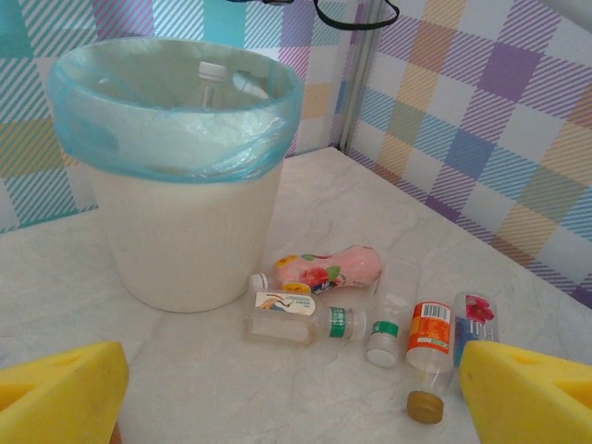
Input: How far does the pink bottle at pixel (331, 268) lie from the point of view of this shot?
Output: roughly 0.534 m
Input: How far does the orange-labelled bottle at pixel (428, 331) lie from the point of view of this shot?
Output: roughly 0.467 m
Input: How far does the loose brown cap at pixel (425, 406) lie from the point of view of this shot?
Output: roughly 0.407 m
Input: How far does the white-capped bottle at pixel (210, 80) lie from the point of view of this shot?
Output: roughly 0.527 m
